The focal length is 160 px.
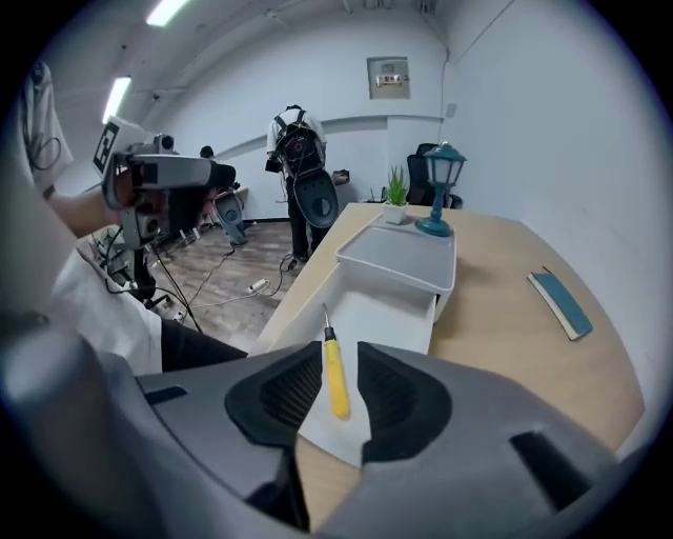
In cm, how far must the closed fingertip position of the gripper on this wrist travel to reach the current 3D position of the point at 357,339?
13.8

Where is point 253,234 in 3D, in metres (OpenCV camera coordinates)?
(-1.443, -0.524, 2.544)

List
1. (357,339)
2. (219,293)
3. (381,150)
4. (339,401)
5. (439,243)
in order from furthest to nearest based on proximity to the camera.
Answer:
1. (381,150)
2. (219,293)
3. (439,243)
4. (357,339)
5. (339,401)

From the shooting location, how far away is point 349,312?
26.5 cm

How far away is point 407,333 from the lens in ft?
0.72

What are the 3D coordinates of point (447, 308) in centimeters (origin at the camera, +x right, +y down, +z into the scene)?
(20.8, 8.4, 25.6)

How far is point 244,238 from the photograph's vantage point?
2.33m

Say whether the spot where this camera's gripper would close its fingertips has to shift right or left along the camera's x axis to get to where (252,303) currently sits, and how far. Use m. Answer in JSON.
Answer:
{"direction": "left", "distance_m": 0.764}

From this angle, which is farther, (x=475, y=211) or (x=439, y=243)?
(x=475, y=211)

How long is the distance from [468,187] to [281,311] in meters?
1.79

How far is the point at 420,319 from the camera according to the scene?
0.760 ft

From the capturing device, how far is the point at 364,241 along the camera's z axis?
0.32 meters

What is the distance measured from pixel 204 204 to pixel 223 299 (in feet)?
5.37

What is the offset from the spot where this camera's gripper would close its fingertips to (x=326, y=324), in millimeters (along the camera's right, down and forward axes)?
(-10, 45, 140)

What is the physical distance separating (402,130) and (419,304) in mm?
2197

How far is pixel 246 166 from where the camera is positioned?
229.5cm

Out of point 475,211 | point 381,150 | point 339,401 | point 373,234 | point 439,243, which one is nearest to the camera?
point 339,401

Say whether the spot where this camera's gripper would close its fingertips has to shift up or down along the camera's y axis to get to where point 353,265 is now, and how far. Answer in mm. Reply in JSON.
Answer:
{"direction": "up", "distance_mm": 51}

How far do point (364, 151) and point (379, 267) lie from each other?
7.239 ft

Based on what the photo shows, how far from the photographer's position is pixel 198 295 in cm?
144.2

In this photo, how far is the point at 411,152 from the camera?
63.31 inches

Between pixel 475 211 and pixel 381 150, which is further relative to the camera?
pixel 381 150

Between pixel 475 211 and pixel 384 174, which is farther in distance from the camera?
pixel 384 174

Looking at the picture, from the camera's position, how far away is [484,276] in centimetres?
30.5

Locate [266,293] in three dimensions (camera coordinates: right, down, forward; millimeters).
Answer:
(-673, 276, 1426)

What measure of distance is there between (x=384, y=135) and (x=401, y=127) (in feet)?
0.76

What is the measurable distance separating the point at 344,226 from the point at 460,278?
408mm
